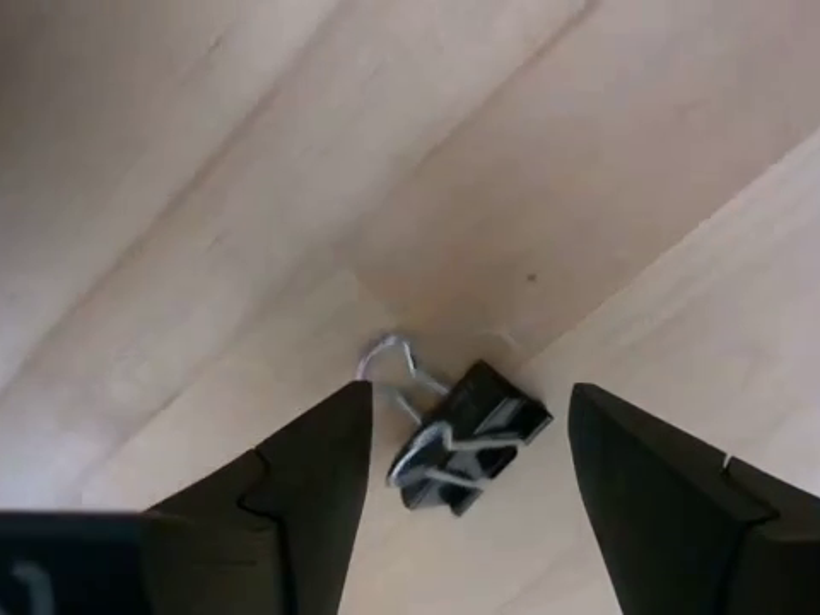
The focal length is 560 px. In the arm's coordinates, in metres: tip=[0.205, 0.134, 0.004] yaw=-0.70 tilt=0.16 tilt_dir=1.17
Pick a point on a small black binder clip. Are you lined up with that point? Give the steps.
Small black binder clip: pixel (484, 421)
Where the gripper would land: (464, 396)
Error right in the picture ≈ 0.005 m
Error up in the picture ≈ -0.005 m
Picture right, in the arm's axes = (cos(yaw), sin(yaw)) = (cos(-0.70), sin(-0.70)) = (0.765, -0.644)
Picture up, in the arm's axes = (-sin(yaw), cos(yaw)) = (0.644, 0.765)
Move = error right · picture right + error up · picture up = 0.005 · (0.765, -0.644) + (-0.005) · (0.644, 0.765) = (0.001, -0.007) m
Target = tip + move = (0.205, 0.134) + (0.001, -0.007) = (0.206, 0.127) m
Distance to move = √(0.001² + (-0.007)²) = 0.007 m
Lined up (within 0.02 m)? 0.007 < 0.02, so yes
